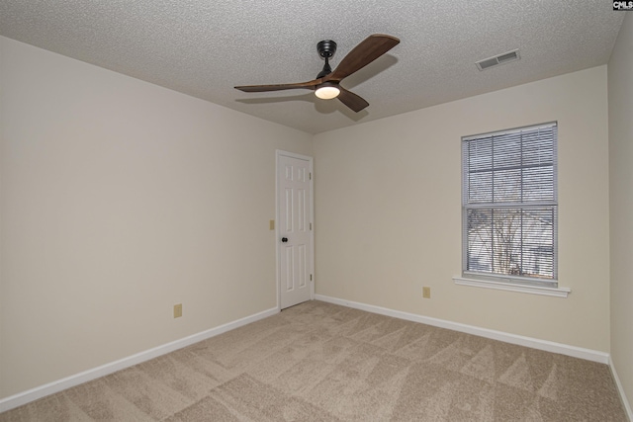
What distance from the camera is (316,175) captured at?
475 cm

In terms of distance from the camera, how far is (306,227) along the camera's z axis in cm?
464

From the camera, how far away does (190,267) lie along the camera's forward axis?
322 cm

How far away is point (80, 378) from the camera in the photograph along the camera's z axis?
2451 mm

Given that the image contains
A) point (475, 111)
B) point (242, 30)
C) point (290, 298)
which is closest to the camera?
point (242, 30)

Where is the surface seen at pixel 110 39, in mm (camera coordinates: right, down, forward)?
(-1425, -1189, 2168)

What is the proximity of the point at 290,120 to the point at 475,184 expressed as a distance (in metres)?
2.32

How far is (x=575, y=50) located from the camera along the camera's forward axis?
7.80 feet

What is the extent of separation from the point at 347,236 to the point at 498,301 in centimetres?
196

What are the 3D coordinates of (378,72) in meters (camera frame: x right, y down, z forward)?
(0.53, -1.19, 2.71)

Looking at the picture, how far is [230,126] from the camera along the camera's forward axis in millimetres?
3623

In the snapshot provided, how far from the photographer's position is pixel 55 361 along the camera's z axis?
2.36 meters

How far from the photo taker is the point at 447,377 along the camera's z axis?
8.16ft

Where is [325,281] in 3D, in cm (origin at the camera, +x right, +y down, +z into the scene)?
(14, 104, 464)

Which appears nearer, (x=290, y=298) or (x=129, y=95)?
(x=129, y=95)

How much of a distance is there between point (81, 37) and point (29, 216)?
1.32 m

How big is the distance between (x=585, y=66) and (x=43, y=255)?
4.55 metres

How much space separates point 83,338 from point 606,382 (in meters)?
4.05

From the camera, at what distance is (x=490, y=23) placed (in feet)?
6.68

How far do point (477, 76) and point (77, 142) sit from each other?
11.2 ft

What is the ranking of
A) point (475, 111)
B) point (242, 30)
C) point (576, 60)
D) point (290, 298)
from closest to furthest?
point (242, 30) → point (576, 60) → point (475, 111) → point (290, 298)

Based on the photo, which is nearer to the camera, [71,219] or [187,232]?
[71,219]

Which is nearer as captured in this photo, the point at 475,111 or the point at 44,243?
the point at 44,243
